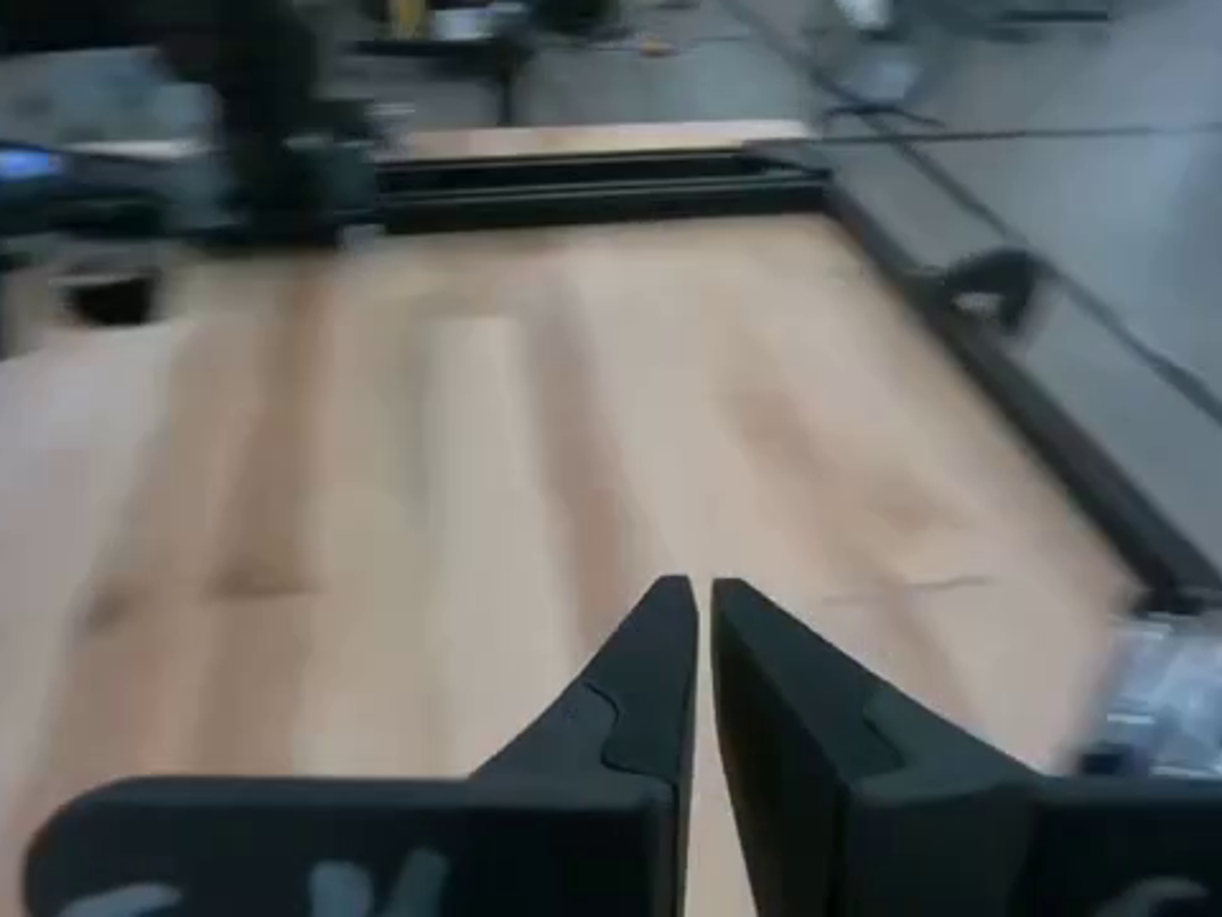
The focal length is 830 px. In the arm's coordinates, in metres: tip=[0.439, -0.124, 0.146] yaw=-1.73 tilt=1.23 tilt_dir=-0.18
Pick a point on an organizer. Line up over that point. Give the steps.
Organizer: pixel (1182, 694)
Where the gripper would land: below the image
Gap right in the image ~ 0.103 m
Gap up in the image ~ 0.023 m
Image right, in the arm's axes = (cos(yaw), sin(yaw)) = (cos(-1.73), sin(-1.73)) = (-0.159, -0.987)
Image up, in the arm's axes = (-sin(yaw), cos(yaw)) = (0.987, -0.159)
Move = gap right * image right + gap up * image up = 0.103 * (-0.159, -0.987) + 0.023 * (0.987, -0.159) = (0.006, -0.105) m
Goal = tip + move = (0.439, -0.124) + (0.006, -0.105) = (0.445, -0.229) m
Length of the move = sqrt(0.006**2 + (-0.105)**2) = 0.105 m
Lined up to begin with (within 0.02 m)? 0.105 >= 0.02, so no
